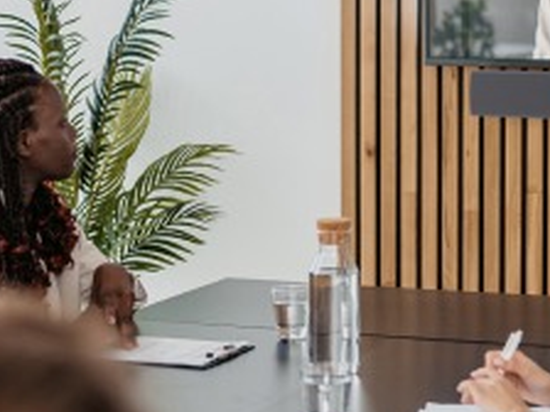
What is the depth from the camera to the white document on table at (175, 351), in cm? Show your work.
Opposite edges: (116, 349), (238, 356)
Real span parallel to the image plane ≈ 23.8 cm
Span in pixels = sqrt((238 - 116)^2 + (356 - 349)^2) = 122 px
Focal length ≈ 1900 px
Depth = focal length * real span / span in pixels = 1900 * 23.8 / 122 = 370.7 cm
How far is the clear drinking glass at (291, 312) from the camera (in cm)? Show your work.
Opposite edges: (289, 283), (289, 341)
Real span parallel to the image plane ≈ 11.9 cm
Span in pixels = 341 - 283 = 58 px
Depth = focal length * real span / span in pixels = 1900 * 11.9 / 58 = 389.8 cm
